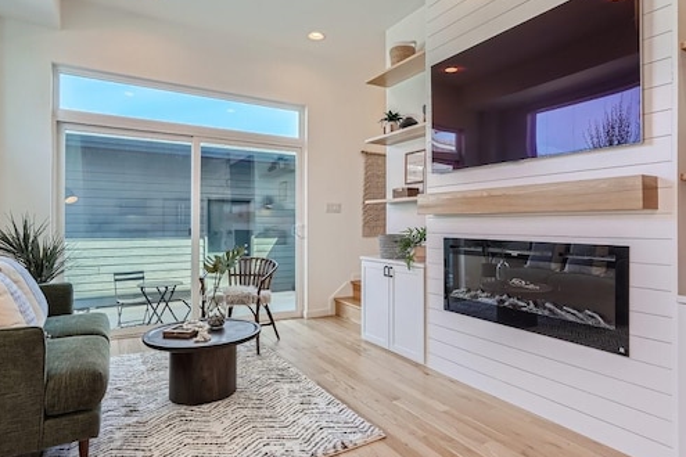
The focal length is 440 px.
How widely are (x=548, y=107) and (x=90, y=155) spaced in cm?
416

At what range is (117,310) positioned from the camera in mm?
4607

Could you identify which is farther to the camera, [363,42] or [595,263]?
[363,42]

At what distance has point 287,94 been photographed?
5199mm

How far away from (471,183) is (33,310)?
2.86 m

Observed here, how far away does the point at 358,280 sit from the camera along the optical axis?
5.70 m

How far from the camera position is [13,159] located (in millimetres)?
4032

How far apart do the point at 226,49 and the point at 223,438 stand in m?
4.01

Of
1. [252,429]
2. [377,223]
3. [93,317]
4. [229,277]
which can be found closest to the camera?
[252,429]

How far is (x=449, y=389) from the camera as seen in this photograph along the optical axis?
119 inches

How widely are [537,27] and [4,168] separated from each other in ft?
14.5

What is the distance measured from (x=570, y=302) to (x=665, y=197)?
0.74 metres

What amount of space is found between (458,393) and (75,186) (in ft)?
12.9

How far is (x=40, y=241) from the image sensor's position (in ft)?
13.6

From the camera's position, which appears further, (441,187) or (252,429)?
(441,187)

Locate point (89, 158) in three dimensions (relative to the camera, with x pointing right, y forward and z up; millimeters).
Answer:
(-2475, 4444, 694)

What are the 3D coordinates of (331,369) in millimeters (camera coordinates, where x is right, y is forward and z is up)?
(-78, 3505, -1098)

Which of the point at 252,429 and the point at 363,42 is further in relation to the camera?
the point at 363,42

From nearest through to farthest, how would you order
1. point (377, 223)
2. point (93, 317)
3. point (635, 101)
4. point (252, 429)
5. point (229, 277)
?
point (635, 101) → point (252, 429) → point (93, 317) → point (229, 277) → point (377, 223)

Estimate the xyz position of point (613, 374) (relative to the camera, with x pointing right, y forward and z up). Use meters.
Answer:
(1.40, 2.22, -0.75)

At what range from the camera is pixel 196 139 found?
15.8 feet

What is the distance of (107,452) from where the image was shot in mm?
2302

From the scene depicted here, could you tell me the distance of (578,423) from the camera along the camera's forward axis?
94.1 inches
